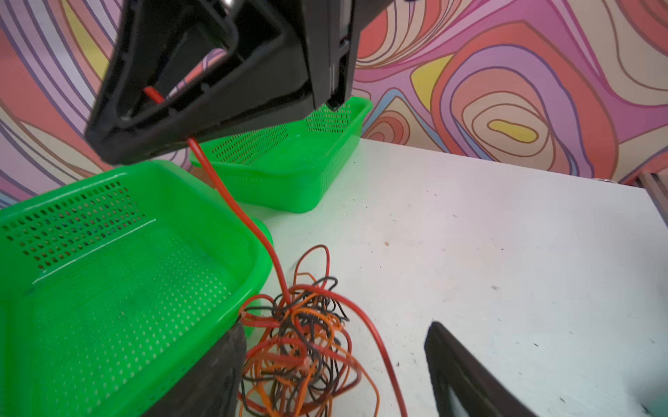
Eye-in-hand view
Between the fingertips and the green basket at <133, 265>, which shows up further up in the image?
the green basket at <133, 265>
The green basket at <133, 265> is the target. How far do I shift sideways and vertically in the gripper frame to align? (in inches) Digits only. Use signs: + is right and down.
(-11.6, 5.5)
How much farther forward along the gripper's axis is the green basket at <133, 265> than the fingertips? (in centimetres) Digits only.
20.4
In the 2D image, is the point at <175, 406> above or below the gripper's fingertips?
below
